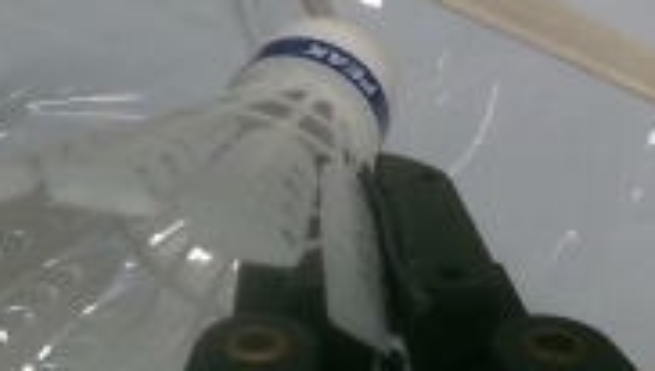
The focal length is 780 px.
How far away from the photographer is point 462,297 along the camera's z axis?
0.266 feet

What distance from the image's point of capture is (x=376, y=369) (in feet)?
0.273

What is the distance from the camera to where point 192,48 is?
322 mm

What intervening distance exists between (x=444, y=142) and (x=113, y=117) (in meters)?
0.140

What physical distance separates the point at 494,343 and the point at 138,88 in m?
0.260

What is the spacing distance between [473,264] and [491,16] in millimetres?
85

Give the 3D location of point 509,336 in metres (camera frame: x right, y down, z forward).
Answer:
(0.017, 0.014, 0.076)

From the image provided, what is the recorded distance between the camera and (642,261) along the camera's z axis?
351 millimetres

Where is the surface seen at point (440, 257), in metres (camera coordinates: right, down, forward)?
(0.012, 0.008, 0.088)

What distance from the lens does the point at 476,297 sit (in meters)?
0.081

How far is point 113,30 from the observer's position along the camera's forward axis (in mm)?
315

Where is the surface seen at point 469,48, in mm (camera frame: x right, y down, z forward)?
(64, -63, 361)

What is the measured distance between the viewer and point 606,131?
14.48 inches

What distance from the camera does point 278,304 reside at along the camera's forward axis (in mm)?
88

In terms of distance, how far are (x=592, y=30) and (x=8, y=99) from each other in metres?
0.219

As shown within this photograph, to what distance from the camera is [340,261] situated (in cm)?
9.3
